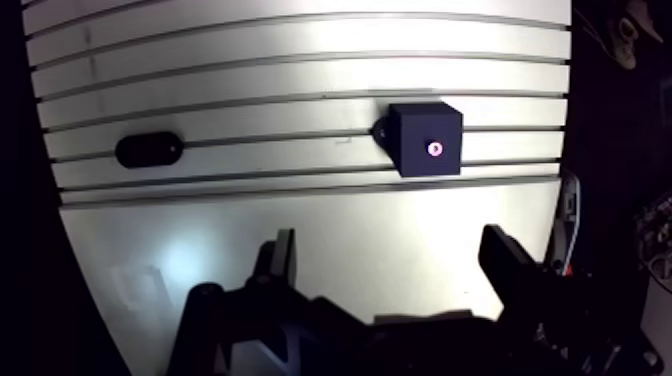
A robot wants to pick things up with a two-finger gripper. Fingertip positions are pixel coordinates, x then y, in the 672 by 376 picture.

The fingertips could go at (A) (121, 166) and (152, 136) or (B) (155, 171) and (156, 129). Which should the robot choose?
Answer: B

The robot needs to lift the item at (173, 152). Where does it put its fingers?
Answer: [[144, 130], [150, 171]]

